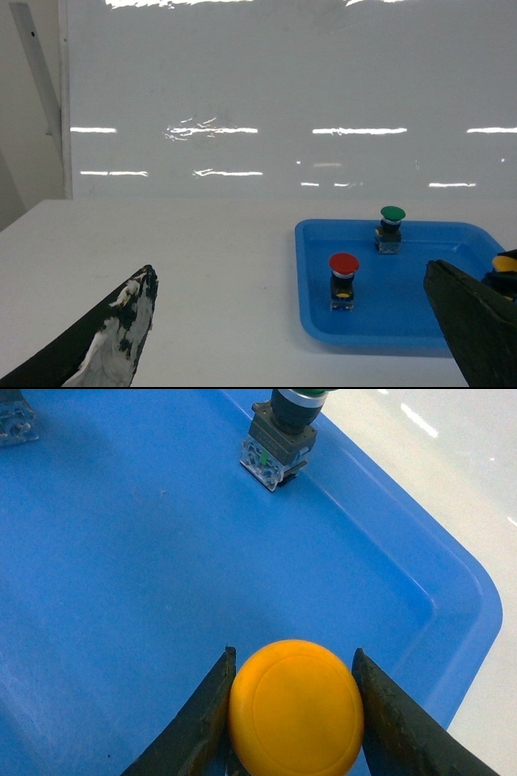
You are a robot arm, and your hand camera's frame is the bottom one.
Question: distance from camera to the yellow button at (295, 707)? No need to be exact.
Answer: Roughly 8 cm from the viewpoint.

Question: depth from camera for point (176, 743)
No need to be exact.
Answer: Its depth is about 6 cm.

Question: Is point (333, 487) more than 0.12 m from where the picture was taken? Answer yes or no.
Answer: Yes.

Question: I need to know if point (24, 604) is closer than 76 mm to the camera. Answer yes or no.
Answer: No.

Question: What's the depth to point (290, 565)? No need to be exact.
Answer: Around 20 cm.

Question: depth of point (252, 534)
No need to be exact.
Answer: It's 20 cm away.

